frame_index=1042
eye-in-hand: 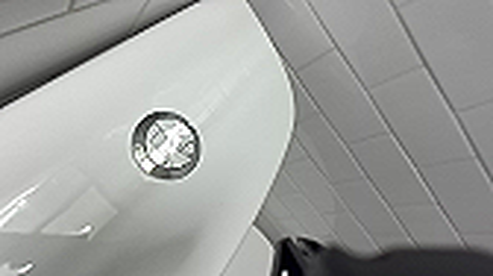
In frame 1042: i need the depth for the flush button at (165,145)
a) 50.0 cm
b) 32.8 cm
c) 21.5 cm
c)
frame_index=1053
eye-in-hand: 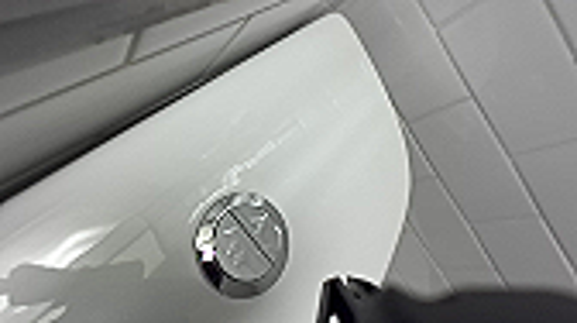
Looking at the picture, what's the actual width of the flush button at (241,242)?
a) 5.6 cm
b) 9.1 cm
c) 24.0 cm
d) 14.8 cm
a)
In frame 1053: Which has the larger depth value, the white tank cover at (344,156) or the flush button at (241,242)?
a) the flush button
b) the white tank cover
b)
